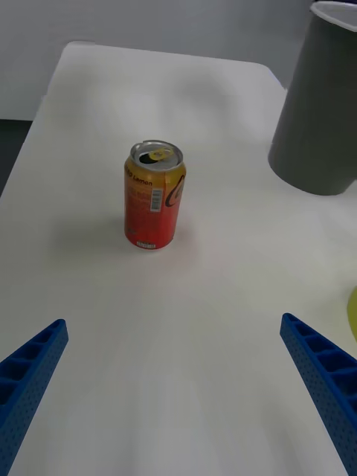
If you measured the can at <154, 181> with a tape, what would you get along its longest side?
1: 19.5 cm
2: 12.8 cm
2: 12.8 cm
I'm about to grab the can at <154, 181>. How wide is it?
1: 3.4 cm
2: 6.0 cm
2: 6.0 cm
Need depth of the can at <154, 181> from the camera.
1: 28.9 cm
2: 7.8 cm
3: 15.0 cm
1: 28.9 cm
